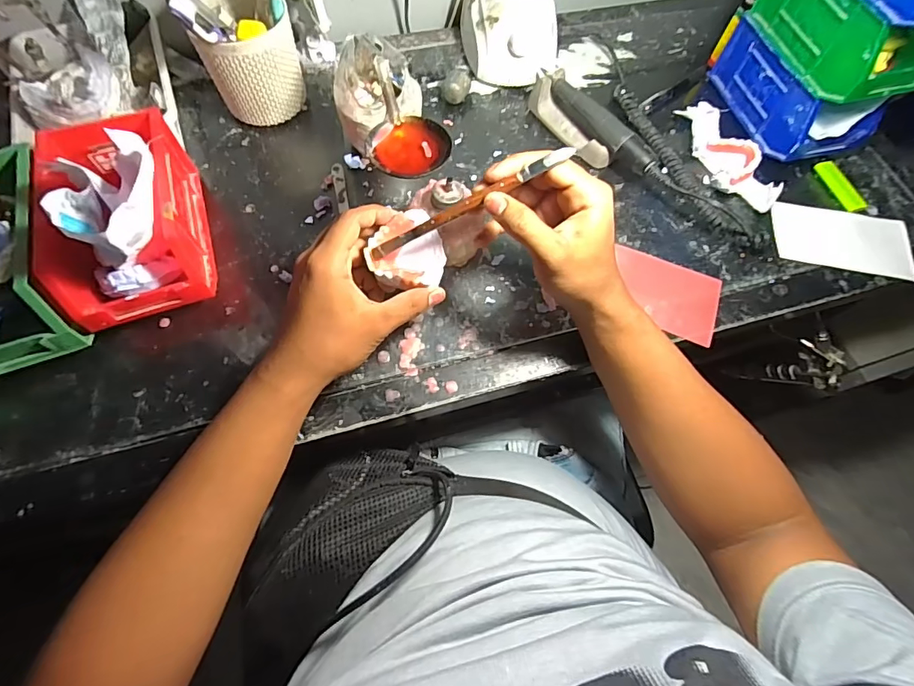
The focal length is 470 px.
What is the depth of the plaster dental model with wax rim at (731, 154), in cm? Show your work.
Edge pixels: (696, 104), (766, 212)
True span across the view ≈ 14.6 cm
Apparent span = √((766 - 696)² + (212 - 104)²) = 129 px
Depth = focal length × true span / apparent span = 470 × 14.6 / 129 = 53.2 cm
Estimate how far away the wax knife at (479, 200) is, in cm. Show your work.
Edge pixels: (371, 256), (573, 148)
True span across the view ≈ 17.4 cm
Apparent span = √((573 - 371)² + (256 - 148)²) = 229 px
Depth = focal length × true span / apparent span = 470 × 17.4 / 229 = 35.7 cm
